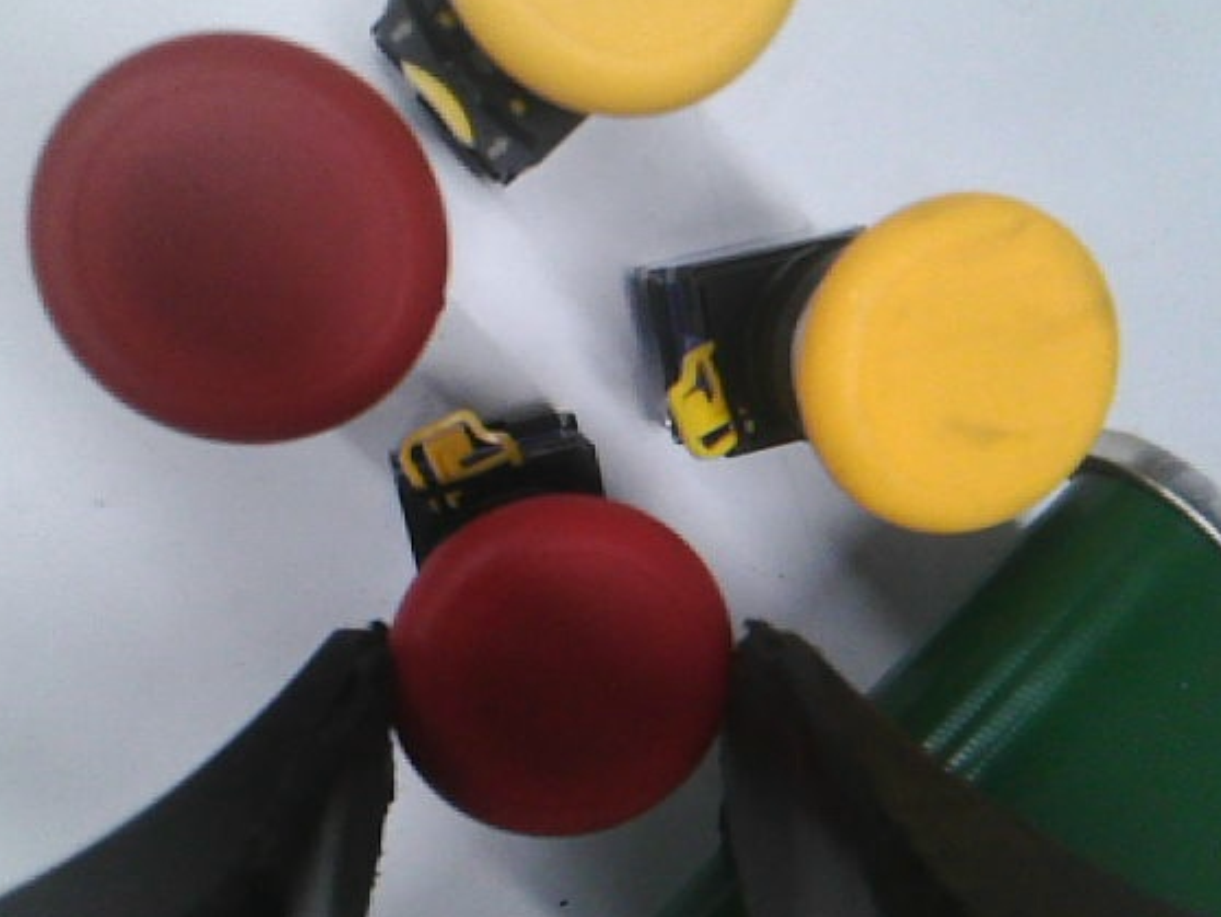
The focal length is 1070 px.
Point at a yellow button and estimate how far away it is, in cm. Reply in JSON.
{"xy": [957, 355], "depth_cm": 11.9}
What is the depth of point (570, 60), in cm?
10.5
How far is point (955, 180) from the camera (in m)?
0.196
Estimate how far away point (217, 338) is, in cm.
10.1
